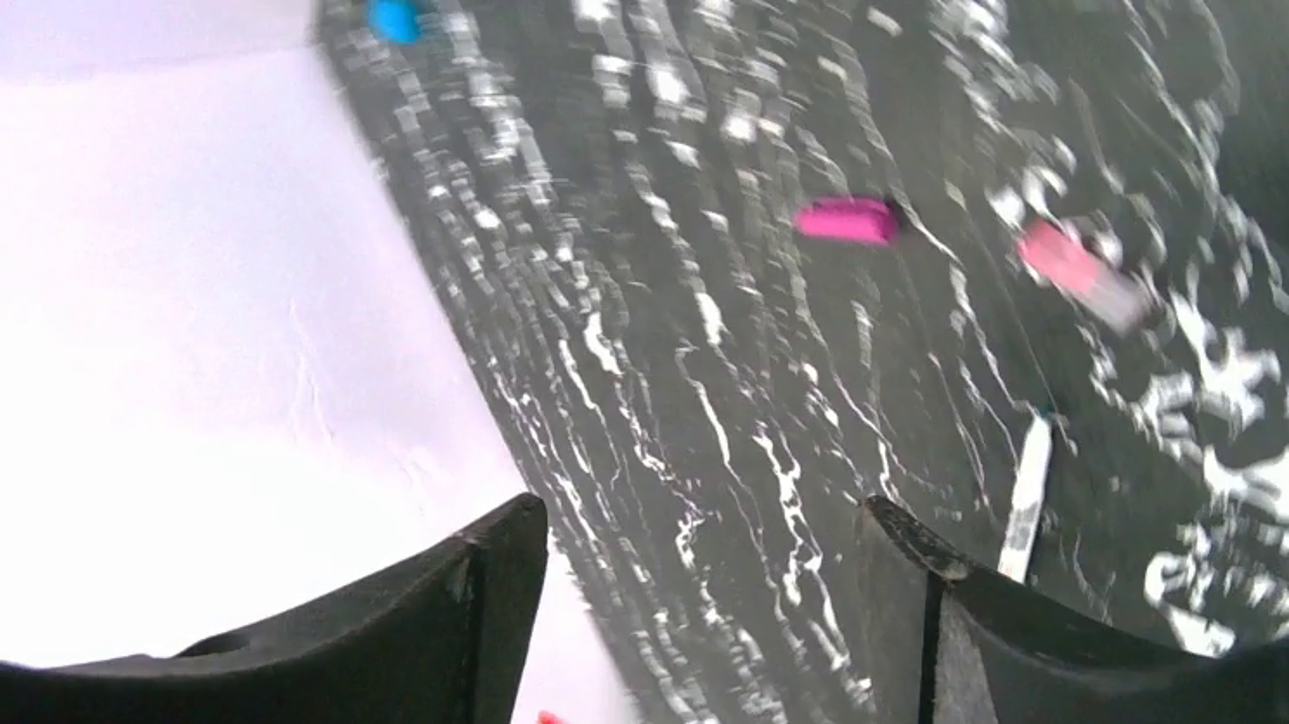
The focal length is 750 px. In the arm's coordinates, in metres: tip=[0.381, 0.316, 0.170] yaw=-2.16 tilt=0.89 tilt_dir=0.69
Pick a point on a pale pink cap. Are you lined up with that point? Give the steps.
Pale pink cap: at (1075, 269)
Where the gripper would land, going straight down: (1079, 288)
Offset right in the picture ≈ -0.003 m
Offset up in the picture ≈ 0.006 m
Picture right, in the arm's axes = (cos(yaw), sin(yaw)) = (cos(-2.16), sin(-2.16)) = (-0.556, -0.831)
Picture up, in the arm's axes = (-sin(yaw), cos(yaw)) = (0.831, -0.556)
Move = offset right × picture right + offset up × picture up = -0.003 × (-0.556, -0.831) + 0.006 × (0.831, -0.556) = (0.007, -0.001) m
New position = tip + move = (0.381, 0.316) + (0.007, -0.001) = (0.388, 0.315) m
Length of the move = √(0.007² + (-0.001)²) = 0.007 m
Lined up (within 0.02 m)? 0.007 < 0.02, so yes
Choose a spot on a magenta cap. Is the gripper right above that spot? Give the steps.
Magenta cap: at (846, 219)
Where the gripper would land, going straight down: (1079, 288)
Offset right in the picture ≈ -0.087 m
Offset up in the picture ≈ -0.003 m
Picture right, in the arm's axes = (cos(yaw), sin(yaw)) = (cos(-2.16), sin(-2.16)) = (-0.556, -0.831)
Picture up, in the arm's axes = (-sin(yaw), cos(yaw)) = (0.831, -0.556)
Move = offset right × picture right + offset up × picture up = -0.087 × (-0.556, -0.831) + (-0.003) × (0.831, -0.556) = (0.046, 0.074) m
New position = tip + move = (0.381, 0.316) + (0.046, 0.074) = (0.427, 0.390) m
Length of the move = √(0.046² + 0.074²) = 0.087 m
Lined up (within 0.02 m)? 0.087 ≥ 0.02, so no
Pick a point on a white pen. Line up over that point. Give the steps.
White pen: at (1028, 501)
Where the gripper would land, going straight down: (1079, 288)
Offset right in the picture ≈ 0.006 m (measured parallel to the ground, though from here the point appears left of the landing spot)
Offset up in the picture ≈ -0.083 m
Picture right, in the arm's axes = (cos(yaw), sin(yaw)) = (cos(-2.16), sin(-2.16)) = (-0.556, -0.831)
Picture up, in the arm's axes = (-sin(yaw), cos(yaw)) = (0.831, -0.556)
Move = offset right × picture right + offset up × picture up = 0.006 × (-0.556, -0.831) + (-0.083) × (0.831, -0.556) = (-0.072, 0.041) m
New position = tip + move = (0.381, 0.316) + (-0.072, 0.041) = (0.309, 0.357) m
Length of the move = √((-0.072)² + 0.041²) = 0.083 m
Already lined up (within 0.02 m)? 0.083 ≥ 0.02, so no
